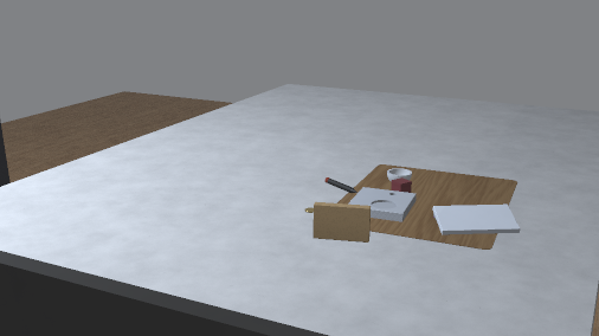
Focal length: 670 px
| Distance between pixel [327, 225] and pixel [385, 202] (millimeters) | 184mm |
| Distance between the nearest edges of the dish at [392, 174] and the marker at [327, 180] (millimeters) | 104mm |
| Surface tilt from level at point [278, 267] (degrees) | 0° |
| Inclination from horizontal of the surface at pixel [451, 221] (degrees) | 16° |
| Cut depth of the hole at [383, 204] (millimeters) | 4mm |
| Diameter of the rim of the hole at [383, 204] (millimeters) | 48mm |
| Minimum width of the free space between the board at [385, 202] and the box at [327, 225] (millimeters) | 95mm |
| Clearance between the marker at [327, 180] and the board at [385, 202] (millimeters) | 9mm |
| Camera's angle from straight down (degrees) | 73° |
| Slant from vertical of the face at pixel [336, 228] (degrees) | 0° |
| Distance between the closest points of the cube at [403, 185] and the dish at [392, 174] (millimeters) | 44mm |
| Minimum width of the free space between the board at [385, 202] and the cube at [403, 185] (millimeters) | 10mm |
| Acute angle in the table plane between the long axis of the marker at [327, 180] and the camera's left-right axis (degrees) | 54° |
